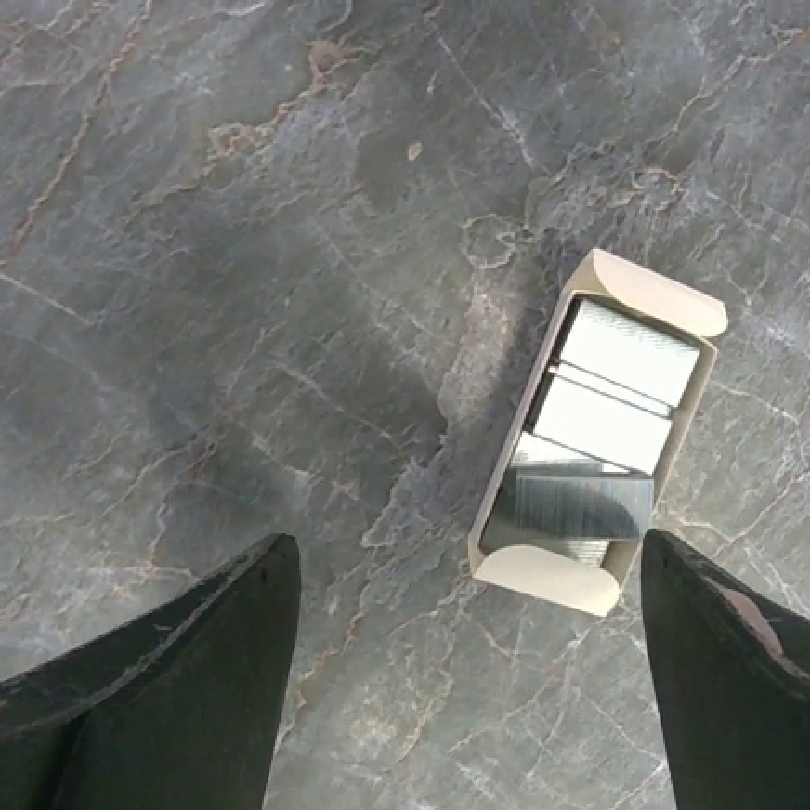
- What lateral correction lines the TCP up with the small cream cardboard box at (x=610, y=279), in centimeters? Roughly is fine. Reply in plain English.
- It's 3 centimetres to the right.
- How far to go forward till I'm level with the small cream cardboard box at (x=610, y=279), in centimeters? Roughly is fine. Reply in plain English.
- Still 4 centimetres.
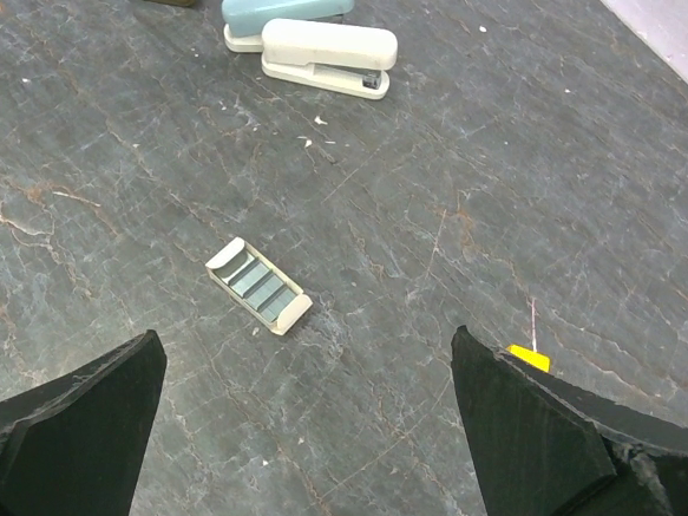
- What lateral correction lines the TCP up with the stapler at (x=336, y=58), in centimeters? Roughly is fine. Reply in plain English.
- It's 2 centimetres to the right.
- How far to go forward till I'm level with the stapler at (x=336, y=58), in centimeters? Roughly is fine. Reply in plain English.
- Still 30 centimetres.
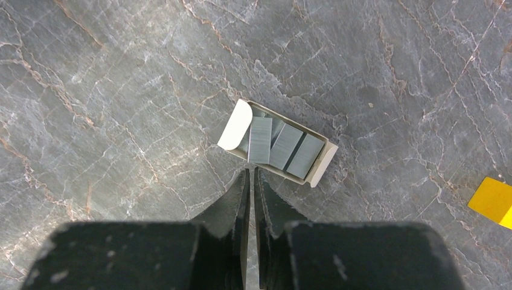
- What lateral correction lines the TCP up with the yellow cube at (x=491, y=199), in centimeters? Roughly is fine. Reply in plain English.
- It's 16 centimetres to the right.
- How far to go forward till I'm level with the small box at (x=239, y=123), in centimeters? Roughly is fine. Reply in plain English.
- Still 2 centimetres.
